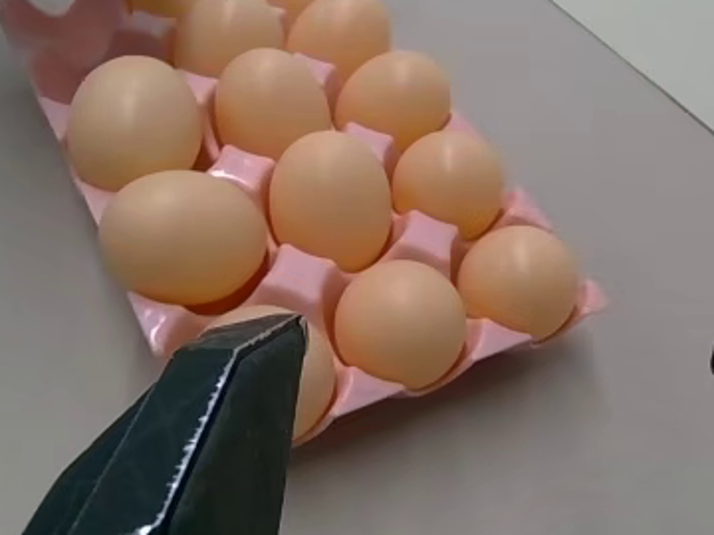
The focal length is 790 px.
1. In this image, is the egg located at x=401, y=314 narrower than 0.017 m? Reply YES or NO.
NO
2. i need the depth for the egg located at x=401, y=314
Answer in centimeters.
22.5 cm
